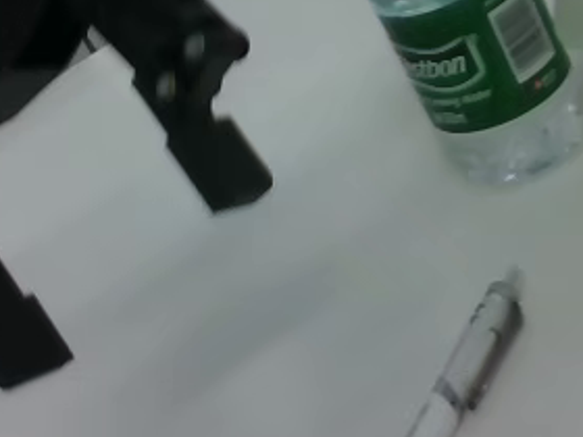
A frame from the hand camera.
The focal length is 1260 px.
The estimated depth of the spot at pixel 323,15 from the camera is 27.8 inches.
Between the spot at pixel 465,325 and the spot at pixel 11,55, the one that comes first in depth is the spot at pixel 11,55.
The depth of the spot at pixel 192,433 is 17.8 inches.
Of the spot at pixel 394,19 and the spot at pixel 100,144, the one with the larger depth is the spot at pixel 100,144.
Looking through the camera, the spot at pixel 13,192 is about 27.9 inches away.
Taking depth into account, the spot at pixel 323,15 and the spot at pixel 11,55 are 17.0 inches apart.
